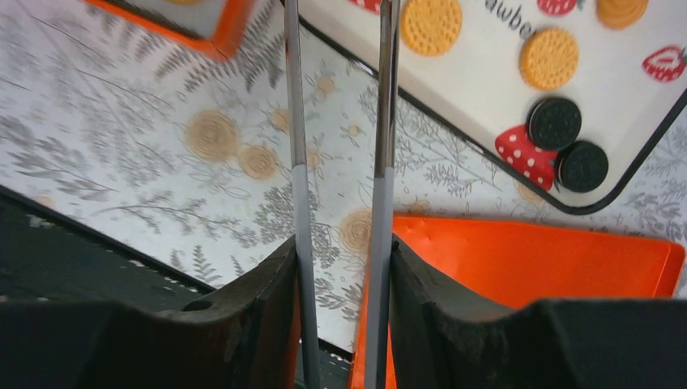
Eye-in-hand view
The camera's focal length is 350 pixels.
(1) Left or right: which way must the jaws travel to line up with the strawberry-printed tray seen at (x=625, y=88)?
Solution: right
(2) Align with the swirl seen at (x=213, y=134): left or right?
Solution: left
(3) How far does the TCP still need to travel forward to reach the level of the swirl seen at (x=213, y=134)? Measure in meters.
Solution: 0.133
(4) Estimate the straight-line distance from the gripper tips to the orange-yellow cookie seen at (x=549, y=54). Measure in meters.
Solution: 0.252
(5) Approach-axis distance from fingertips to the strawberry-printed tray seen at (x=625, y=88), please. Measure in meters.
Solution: 0.192
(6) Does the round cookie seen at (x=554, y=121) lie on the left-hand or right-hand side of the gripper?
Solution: right
